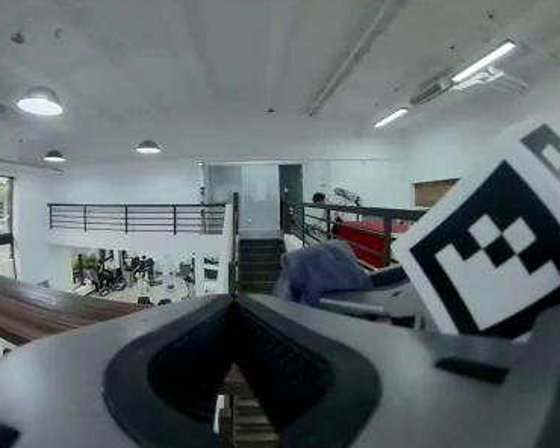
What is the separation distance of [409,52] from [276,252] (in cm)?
521.2

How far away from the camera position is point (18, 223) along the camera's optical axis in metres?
4.128

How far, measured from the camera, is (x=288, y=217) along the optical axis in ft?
21.527

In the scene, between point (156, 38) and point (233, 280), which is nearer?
point (156, 38)

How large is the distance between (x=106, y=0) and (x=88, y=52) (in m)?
1.267

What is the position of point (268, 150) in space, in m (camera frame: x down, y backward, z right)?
(-2.072, -6.256, -0.281)

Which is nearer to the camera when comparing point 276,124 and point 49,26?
point 49,26

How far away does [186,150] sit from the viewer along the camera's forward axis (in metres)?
5.855

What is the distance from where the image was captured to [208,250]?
247.09 inches

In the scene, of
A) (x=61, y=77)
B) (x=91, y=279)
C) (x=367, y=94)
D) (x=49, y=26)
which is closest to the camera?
(x=49, y=26)

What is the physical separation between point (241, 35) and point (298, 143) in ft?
12.313

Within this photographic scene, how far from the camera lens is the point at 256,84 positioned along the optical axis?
4398mm

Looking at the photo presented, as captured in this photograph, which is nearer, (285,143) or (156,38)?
(156,38)

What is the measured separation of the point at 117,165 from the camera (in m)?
5.713

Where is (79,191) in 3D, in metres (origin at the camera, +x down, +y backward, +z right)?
(-0.821, -5.541, -6.384)

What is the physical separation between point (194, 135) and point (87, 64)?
11.317 feet

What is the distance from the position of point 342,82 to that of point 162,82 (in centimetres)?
382.7

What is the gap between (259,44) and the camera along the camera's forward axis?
3.059 m

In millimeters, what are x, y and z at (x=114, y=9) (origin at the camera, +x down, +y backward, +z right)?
(-2748, -1631, -2043)

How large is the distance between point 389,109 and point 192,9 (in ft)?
18.303

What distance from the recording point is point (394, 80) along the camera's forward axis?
4.158 m

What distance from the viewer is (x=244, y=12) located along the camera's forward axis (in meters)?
2.296

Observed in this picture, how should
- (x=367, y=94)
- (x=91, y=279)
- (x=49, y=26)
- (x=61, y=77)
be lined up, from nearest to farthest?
(x=49, y=26) < (x=61, y=77) < (x=367, y=94) < (x=91, y=279)
